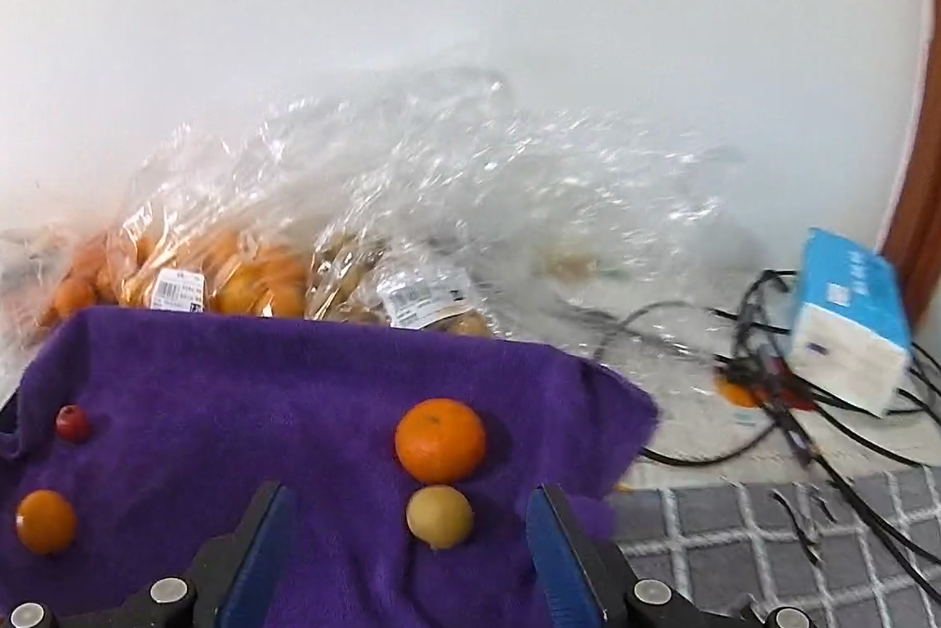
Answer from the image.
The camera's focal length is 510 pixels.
Prompt: If you pan a magnifier downward starting at the photo's top edge, which of the small orange seen at 45,521 or the small red fruit seen at 73,421 does it pass over first?
A: the small orange B: the small red fruit
Response: B

Prompt: Which of the small orange seen at 45,521 or the yellow fruit seen at 440,515 would a right-to-left scan of the image pass over second?
A: the small orange B: the yellow fruit
Response: A

Prompt: If the picture were rotated 90 degrees clockwise, would the small red fruit seen at 73,421 appear below or above the yellow fruit seen at 440,515?
A: below B: above
Response: B

Prompt: Sliding the small orange seen at 45,521 straight sideways in the image until it meets the bigger orange seen at 440,439, which direction would it travel: left or right?
A: left B: right
Response: B

